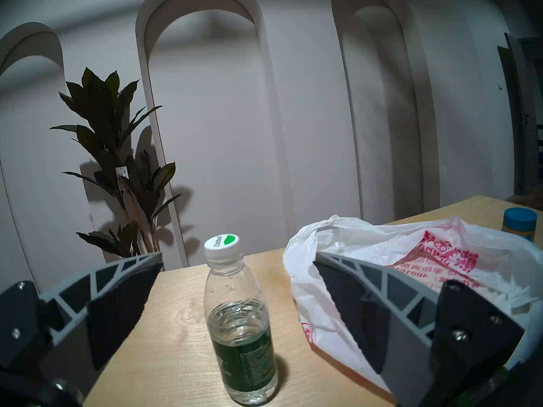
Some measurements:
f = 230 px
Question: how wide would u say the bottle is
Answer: 5.7cm

